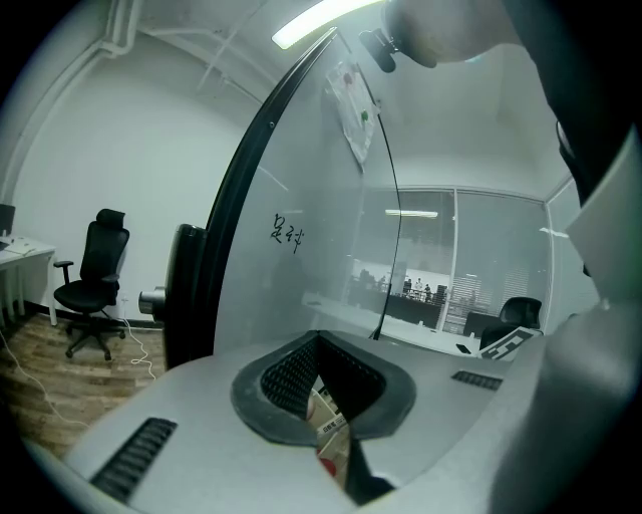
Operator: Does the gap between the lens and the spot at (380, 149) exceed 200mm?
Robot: yes
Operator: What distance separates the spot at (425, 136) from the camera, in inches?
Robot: 62.4in
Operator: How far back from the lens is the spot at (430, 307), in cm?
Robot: 136.9cm
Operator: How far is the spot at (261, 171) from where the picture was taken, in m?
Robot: 0.117m
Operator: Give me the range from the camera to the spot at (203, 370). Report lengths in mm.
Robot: 50mm
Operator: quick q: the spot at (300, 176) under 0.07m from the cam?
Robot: no
